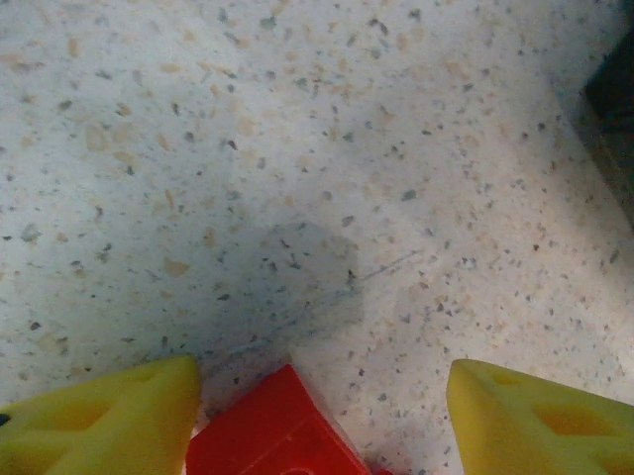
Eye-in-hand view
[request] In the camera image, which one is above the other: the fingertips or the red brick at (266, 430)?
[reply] The fingertips appear above the red brick at (266, 430) in the camera image.
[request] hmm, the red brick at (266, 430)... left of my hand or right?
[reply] I'd say left.
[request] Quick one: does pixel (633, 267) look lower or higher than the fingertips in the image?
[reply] Pixel (633, 267) is higher in the image.
